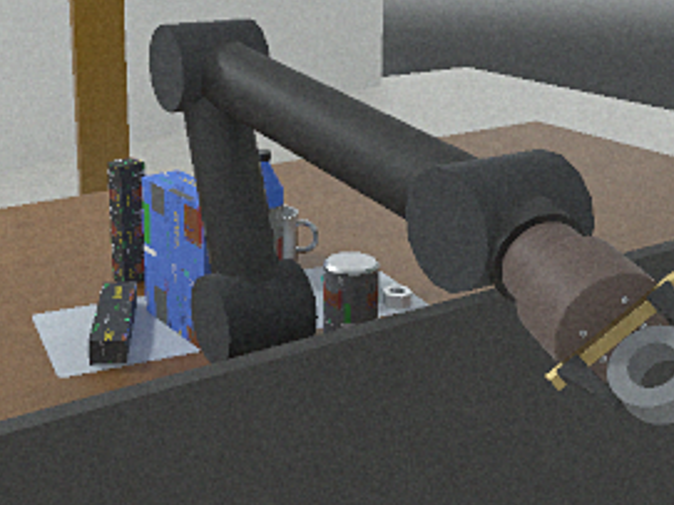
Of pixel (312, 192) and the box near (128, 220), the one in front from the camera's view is the box near (128, 220).
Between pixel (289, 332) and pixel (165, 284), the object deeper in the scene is pixel (165, 284).
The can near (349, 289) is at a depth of 4.2 feet.
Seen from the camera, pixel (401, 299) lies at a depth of 4.6 feet.
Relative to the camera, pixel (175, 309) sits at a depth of 4.3 feet.
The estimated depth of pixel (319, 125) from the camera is 2.9 feet.
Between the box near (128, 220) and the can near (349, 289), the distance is 1.3 feet.
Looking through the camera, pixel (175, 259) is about 4.2 feet away.
